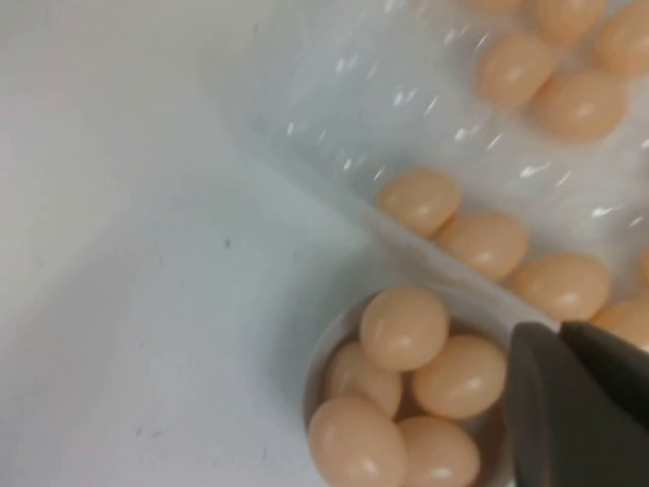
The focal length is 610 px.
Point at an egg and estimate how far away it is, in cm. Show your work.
Location: (357, 446)
Opposite edges: (309, 442), (404, 442)
Size in pixels = 404 - 309 = 95 px
Physical size ≈ 4.7 cm
Distance = focal length * physical size / size in pixels = 610 * 4.7 / 95 = 30.2 cm
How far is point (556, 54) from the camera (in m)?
0.39
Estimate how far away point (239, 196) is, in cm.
42.3
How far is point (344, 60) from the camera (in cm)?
43.6
